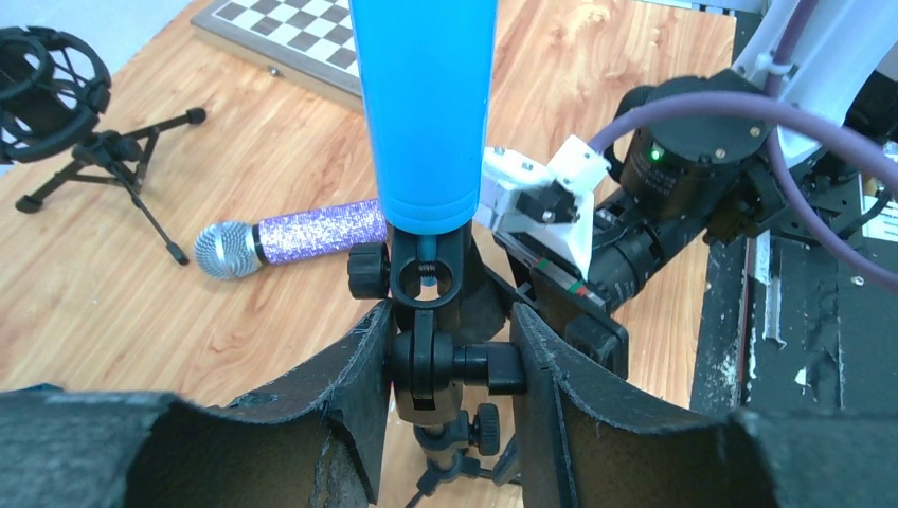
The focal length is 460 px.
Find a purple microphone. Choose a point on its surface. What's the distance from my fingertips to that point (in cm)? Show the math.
Where the fingertips would meet: at (452, 312), depth ~ 14.9 cm
Purple microphone: at (318, 228), depth ~ 39.0 cm
Forward = object depth - fingertip depth = 39.0 - 14.9 = 24.1 cm
Right of the fingertips ~ -11.7 cm
Down from the fingertips ~ -4.3 cm
Straight-line distance = sqrt(forward**2 + right**2 + down**2) = sqrt(24.1**2 + (-11.7)**2 + (-4.3)**2) = 27.1 cm
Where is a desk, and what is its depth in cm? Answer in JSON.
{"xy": [159, 318], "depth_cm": 39.4}
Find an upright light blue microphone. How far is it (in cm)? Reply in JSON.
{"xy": [424, 106], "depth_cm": 10.7}
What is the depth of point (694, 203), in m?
0.237
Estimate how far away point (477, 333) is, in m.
0.316
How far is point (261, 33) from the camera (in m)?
0.549
